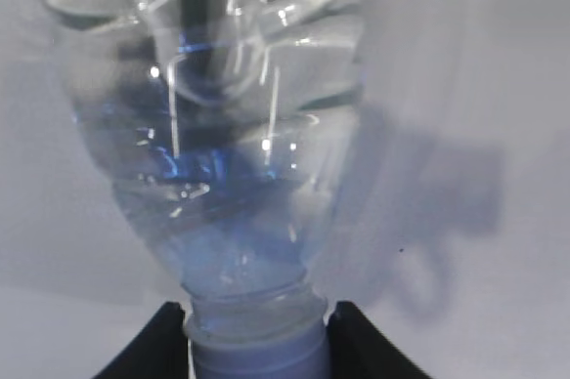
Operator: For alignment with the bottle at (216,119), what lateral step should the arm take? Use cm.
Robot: Left: 0.9cm
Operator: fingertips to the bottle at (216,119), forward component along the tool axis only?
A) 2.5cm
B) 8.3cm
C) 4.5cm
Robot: A
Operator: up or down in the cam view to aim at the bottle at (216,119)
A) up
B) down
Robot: A
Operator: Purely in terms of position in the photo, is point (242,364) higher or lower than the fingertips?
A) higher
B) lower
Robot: B
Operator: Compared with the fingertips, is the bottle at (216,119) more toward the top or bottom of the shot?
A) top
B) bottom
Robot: A
